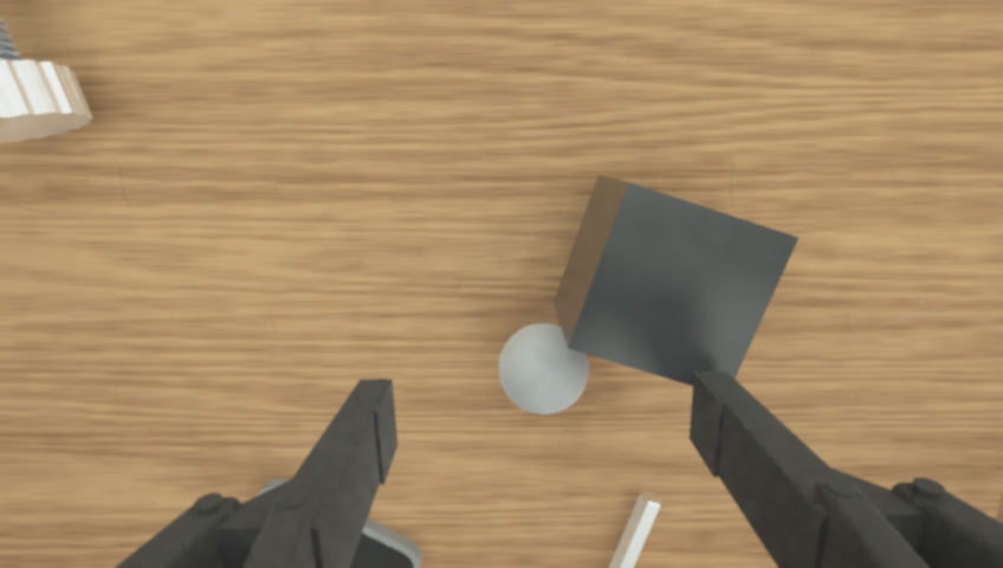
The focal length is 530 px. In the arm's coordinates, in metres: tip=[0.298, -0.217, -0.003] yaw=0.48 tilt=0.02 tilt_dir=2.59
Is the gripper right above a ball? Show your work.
Ball: pixel (542, 369)
Going straight down, the gripper lands at: (538, 377)
Gap right in the image ≈ 0.001 m
Gap up in the image ≈ 0.003 m
Image right, in the arm's axes = (cos(yaw), sin(yaw)) = (cos(0.48), sin(0.48)) = (0.887, 0.462)
Image up, in the arm's axes = (-sin(yaw), cos(yaw)) = (-0.462, 0.887)
Move = gap right * image right + gap up * image up = 0.001 * (0.887, 0.462) + 0.003 * (-0.462, 0.887) = (0.000, 0.003) m
New position = tip + move = (0.298, -0.217) + (0.000, 0.003) = (0.298, -0.214) m
Distance to move = sqrt(0.000^2 + 0.003^2) = 0.003 m
Lined up (within 0.02 m)? 0.003 < 0.02, so yes
